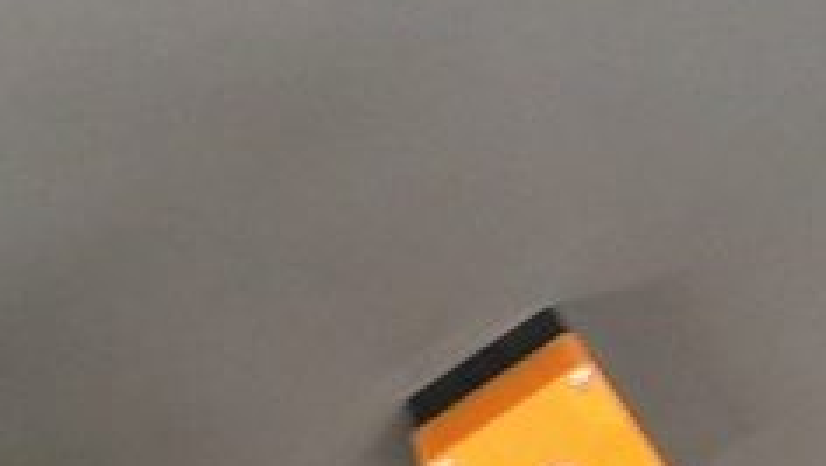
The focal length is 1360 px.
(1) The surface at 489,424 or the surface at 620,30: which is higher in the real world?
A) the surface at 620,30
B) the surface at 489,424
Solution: B
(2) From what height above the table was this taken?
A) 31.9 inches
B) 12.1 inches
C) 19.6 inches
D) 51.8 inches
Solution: C
